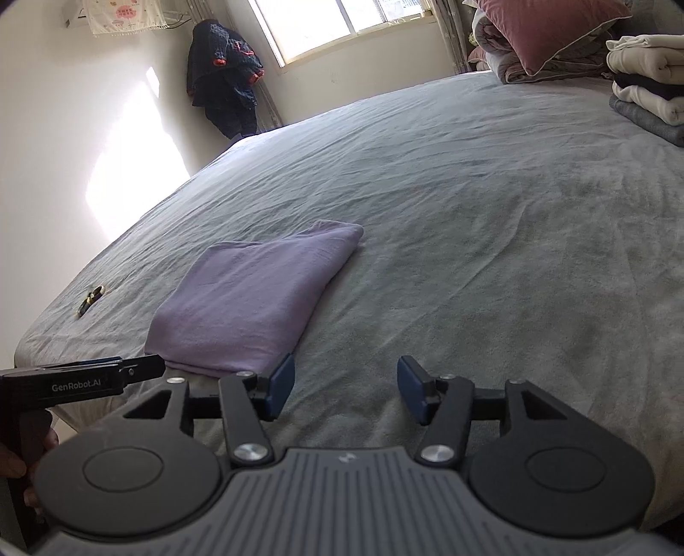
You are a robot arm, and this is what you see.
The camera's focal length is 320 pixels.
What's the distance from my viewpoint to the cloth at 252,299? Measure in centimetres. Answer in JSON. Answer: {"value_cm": 24.1}
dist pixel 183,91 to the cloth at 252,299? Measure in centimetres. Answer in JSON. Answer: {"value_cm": 276.7}
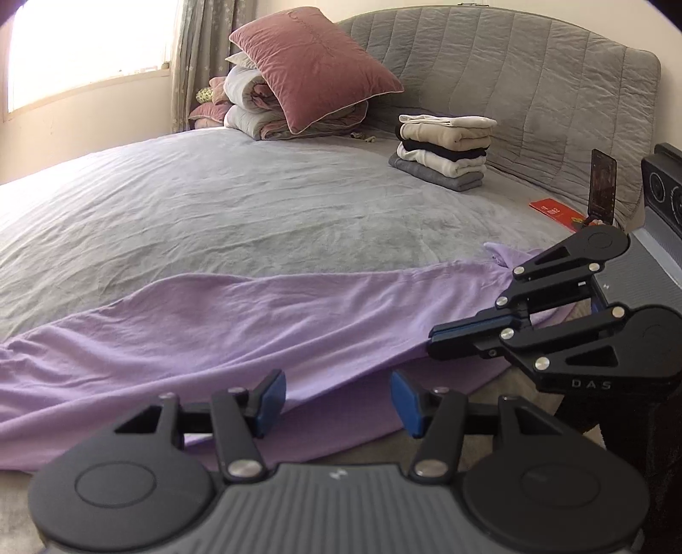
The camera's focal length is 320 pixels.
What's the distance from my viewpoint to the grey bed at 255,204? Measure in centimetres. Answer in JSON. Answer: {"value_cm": 45.6}
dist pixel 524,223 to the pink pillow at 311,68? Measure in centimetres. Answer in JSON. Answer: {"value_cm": 81.6}
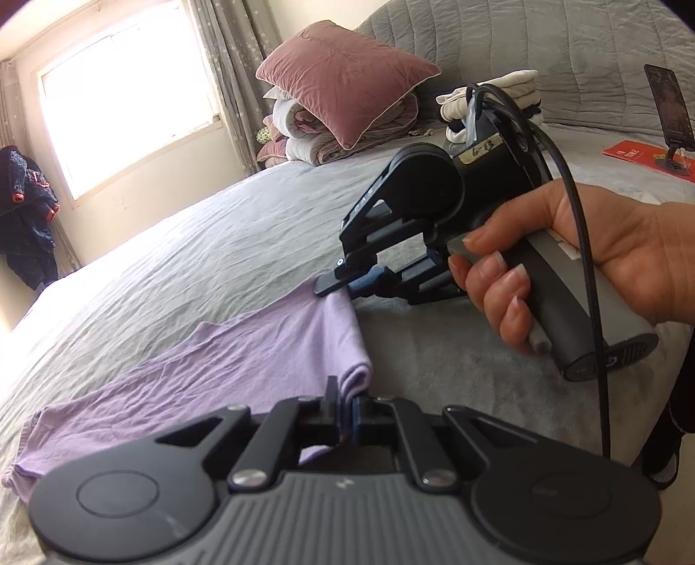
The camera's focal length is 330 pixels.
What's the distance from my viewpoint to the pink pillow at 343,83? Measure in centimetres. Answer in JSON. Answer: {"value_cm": 82.9}
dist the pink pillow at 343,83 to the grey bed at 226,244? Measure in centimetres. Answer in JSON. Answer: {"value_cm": 67.3}
